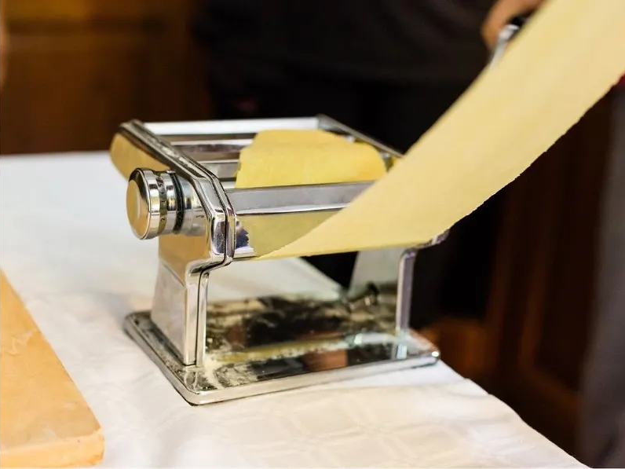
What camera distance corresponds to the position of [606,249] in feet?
4.30

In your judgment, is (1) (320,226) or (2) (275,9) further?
(2) (275,9)

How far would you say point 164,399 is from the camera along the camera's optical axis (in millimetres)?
556

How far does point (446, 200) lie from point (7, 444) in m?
0.30

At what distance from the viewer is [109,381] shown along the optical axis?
0.58 meters

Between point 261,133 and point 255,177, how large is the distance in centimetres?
11

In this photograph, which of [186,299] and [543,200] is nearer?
[186,299]

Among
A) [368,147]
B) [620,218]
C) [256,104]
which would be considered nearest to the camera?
[368,147]

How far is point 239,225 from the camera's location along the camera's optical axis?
1.77 ft

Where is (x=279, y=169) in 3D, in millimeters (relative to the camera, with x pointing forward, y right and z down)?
(604, -24, -48)

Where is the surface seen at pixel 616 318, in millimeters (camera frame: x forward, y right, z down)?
(999, 369, 102)

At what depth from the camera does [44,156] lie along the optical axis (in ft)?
3.41

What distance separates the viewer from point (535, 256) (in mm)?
1622

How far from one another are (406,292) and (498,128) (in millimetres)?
220

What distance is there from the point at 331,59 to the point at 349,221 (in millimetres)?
911

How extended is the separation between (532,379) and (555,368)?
73 millimetres

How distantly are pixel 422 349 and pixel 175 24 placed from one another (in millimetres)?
1799

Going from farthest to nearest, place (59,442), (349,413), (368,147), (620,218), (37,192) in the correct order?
1. (620,218)
2. (37,192)
3. (368,147)
4. (349,413)
5. (59,442)

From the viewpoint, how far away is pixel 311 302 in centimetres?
71

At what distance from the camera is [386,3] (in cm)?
133

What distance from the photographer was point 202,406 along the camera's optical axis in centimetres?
55

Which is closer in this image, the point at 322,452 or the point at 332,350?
the point at 322,452

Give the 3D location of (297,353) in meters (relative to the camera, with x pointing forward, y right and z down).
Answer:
(0.62, -0.01, 0.09)
